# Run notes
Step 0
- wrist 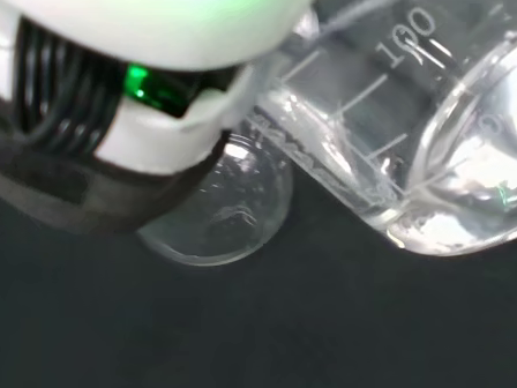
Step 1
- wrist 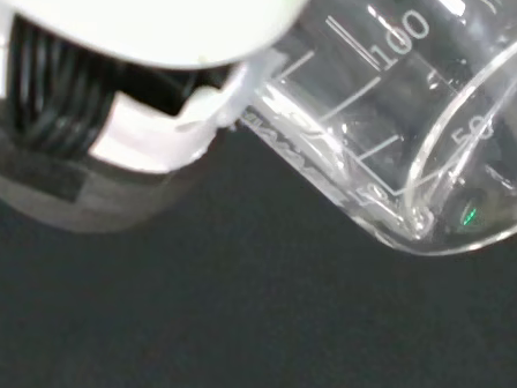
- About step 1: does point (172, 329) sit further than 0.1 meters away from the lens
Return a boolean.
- True
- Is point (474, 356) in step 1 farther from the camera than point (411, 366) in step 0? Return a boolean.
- True
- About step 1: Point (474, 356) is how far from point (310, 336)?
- Around 0.067 meters
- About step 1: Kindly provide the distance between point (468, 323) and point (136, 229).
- Around 0.133 meters
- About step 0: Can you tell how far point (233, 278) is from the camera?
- Around 0.260 meters
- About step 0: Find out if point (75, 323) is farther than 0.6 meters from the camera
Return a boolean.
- False
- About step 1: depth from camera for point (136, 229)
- Around 0.248 meters
